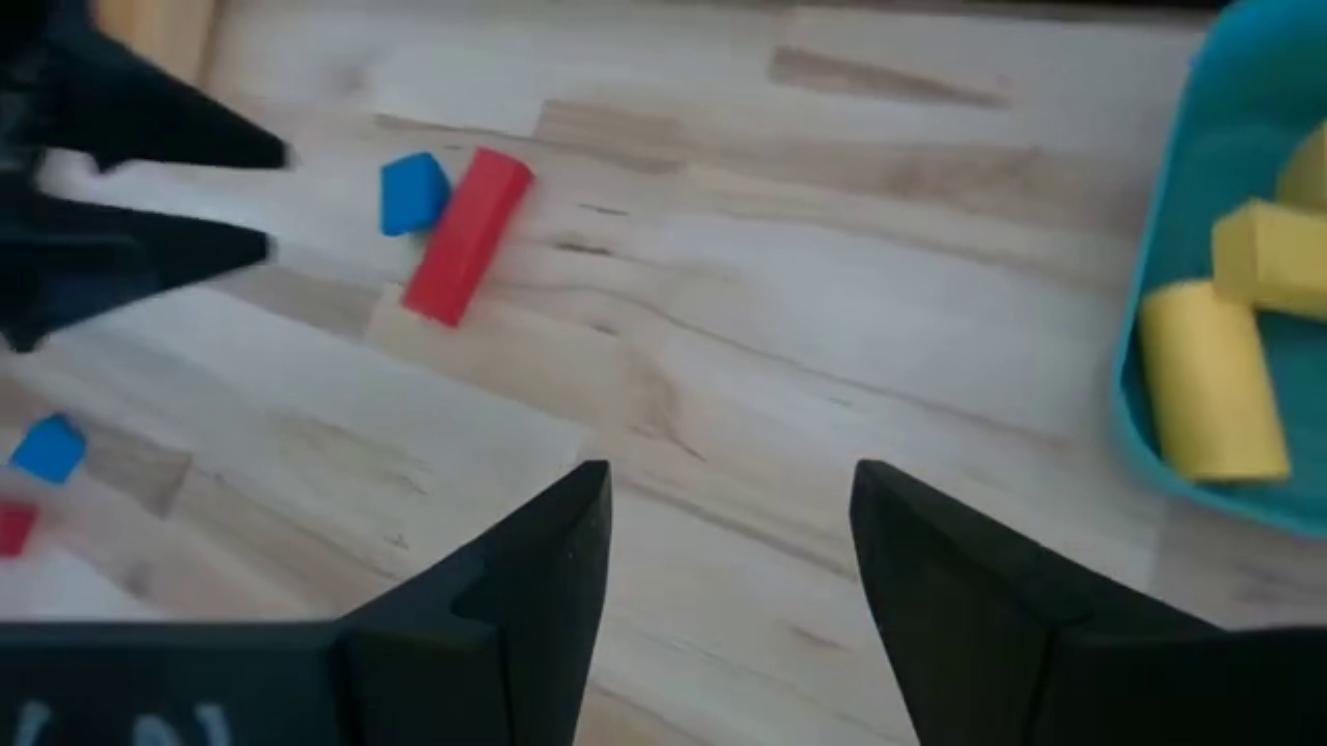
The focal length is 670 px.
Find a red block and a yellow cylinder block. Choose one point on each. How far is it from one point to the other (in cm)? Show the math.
Red block: pixel (490, 189), depth ~ 33.4 cm
Yellow cylinder block: pixel (1205, 365), depth ~ 19.9 cm
Difference across the image ~ 26.7 cm
Depth difference = 33.4 - 19.9 = 13.5 cm
Total distance = sqrt(difference across the image**2 + depth difference**2) = sqrt(26.7**2 + 13.5**2) = 29.9 cm
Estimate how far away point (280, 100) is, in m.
0.430
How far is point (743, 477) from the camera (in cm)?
27.3
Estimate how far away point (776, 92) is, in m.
0.309
